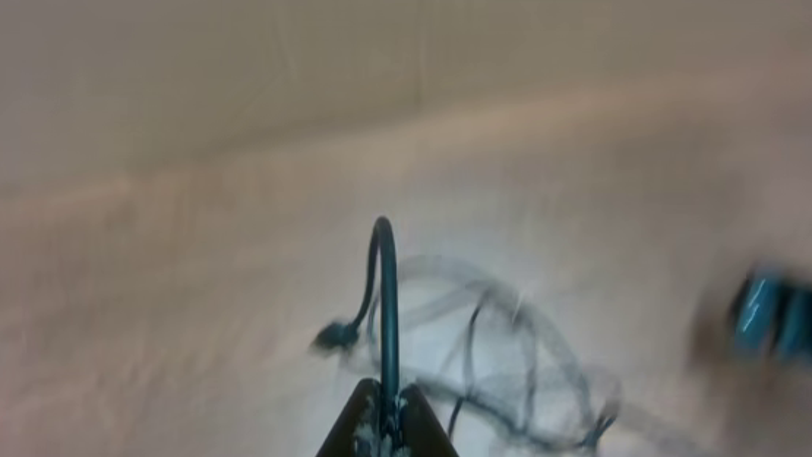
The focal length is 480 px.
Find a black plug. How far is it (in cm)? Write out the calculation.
Location: (338, 337)
Edge pixels: (316, 336), (357, 336)
Size in the image = 357 − 316 = 41 px
Actual size ≈ 4.2 cm
Distance = focal length × actual size / size in the image = 480 × 4.2 / 41 = 49.2 cm
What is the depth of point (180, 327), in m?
0.500
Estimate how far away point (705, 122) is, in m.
0.570
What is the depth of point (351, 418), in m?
0.075
